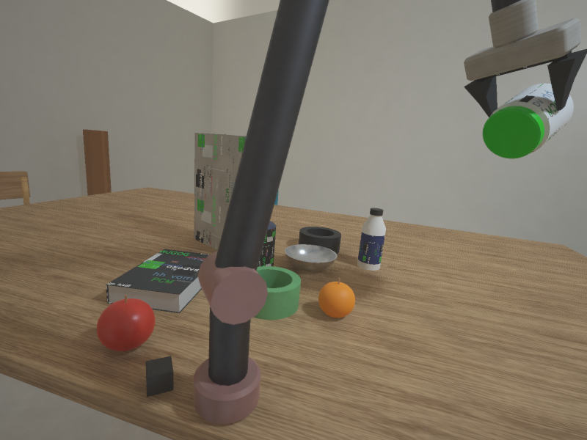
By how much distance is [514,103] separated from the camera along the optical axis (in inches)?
16.97

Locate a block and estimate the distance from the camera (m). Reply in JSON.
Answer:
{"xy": [159, 376], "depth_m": 0.325}

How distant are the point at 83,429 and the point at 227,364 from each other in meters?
1.327

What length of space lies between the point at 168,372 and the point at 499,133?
538mm

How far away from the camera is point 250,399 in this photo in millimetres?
307

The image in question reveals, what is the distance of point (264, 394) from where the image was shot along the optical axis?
13.49 inches

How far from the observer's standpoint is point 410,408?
13.36 inches

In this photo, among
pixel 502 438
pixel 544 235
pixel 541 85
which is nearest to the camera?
pixel 502 438

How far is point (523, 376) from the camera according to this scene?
0.407 meters

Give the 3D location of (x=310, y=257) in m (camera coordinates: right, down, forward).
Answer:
(0.041, 0.093, 0.755)

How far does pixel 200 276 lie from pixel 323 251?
481mm

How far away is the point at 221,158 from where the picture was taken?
71.6cm

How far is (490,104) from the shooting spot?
0.479m

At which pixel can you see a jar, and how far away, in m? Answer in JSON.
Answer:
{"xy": [525, 122], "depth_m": 0.416}

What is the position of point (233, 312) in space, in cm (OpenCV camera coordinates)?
(-5.4, 8.4, 27.7)

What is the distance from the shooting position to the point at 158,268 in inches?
22.21

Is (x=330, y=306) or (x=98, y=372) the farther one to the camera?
(x=330, y=306)

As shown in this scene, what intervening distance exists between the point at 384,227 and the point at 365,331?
30.0cm

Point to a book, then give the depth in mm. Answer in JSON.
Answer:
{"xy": [161, 281], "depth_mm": 514}

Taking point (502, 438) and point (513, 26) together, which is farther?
point (513, 26)
